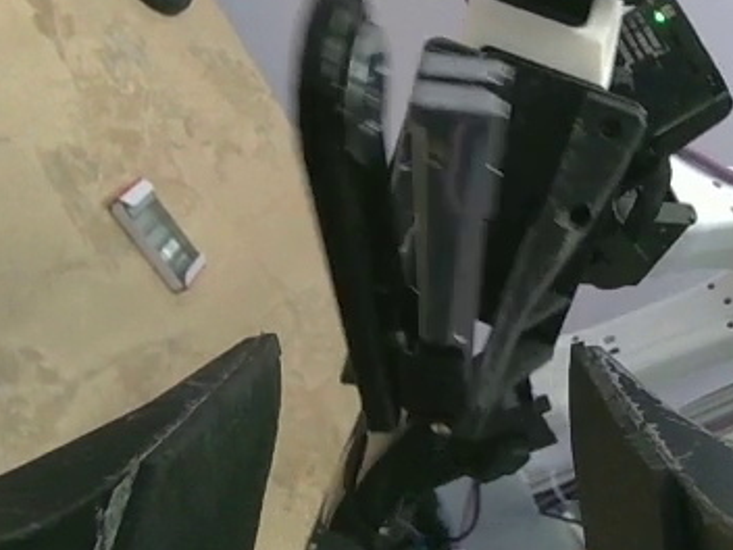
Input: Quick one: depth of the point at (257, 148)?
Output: I'd say 29.8 inches.
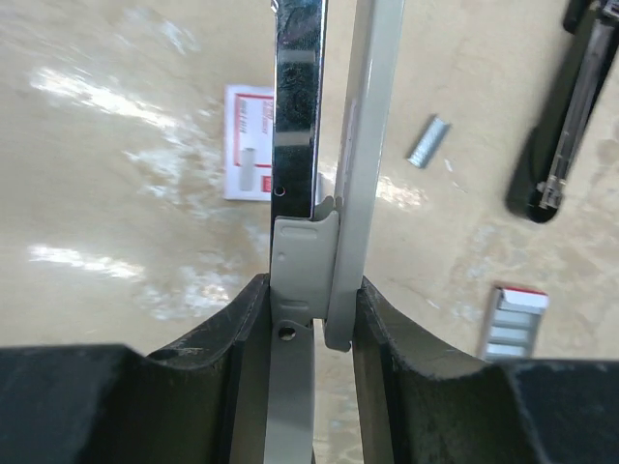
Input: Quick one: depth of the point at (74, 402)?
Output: I'd say 1.3 inches.
